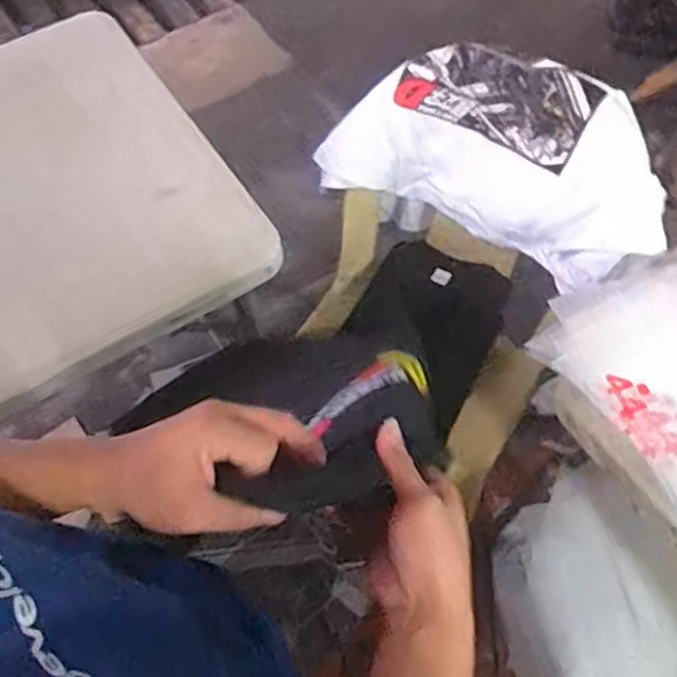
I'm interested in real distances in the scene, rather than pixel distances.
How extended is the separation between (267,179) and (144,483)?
5.948 feet

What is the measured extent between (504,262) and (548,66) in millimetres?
320

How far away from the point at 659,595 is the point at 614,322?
1.178 ft

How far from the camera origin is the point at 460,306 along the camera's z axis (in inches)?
47.75

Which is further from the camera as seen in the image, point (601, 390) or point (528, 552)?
point (528, 552)

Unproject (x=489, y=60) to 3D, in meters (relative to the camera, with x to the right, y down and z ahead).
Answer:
(0.219, -0.401, 1.024)

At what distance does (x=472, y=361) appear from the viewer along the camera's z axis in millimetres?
1206

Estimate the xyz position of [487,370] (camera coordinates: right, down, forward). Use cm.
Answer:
(24.8, 5.3, 117.6)

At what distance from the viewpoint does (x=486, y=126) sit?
1064 mm

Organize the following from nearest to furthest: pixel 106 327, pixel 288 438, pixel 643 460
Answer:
pixel 288 438
pixel 643 460
pixel 106 327

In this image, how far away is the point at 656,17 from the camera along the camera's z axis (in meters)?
2.433

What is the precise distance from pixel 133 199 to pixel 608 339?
643mm

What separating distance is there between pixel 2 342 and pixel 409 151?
67.4cm

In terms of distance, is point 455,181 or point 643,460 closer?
point 643,460

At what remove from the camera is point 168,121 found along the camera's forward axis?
0.988 meters

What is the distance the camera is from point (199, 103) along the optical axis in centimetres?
241.2

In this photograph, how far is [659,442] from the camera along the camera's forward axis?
77.9 centimetres

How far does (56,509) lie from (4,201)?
724 mm

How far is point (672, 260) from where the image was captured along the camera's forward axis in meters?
0.923

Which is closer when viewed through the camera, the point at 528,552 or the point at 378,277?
the point at 528,552

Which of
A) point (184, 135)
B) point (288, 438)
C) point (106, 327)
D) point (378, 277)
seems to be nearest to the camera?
point (288, 438)

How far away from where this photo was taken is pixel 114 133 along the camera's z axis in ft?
3.301

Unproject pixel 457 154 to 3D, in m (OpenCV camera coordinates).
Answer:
(0.187, -0.289, 1.114)
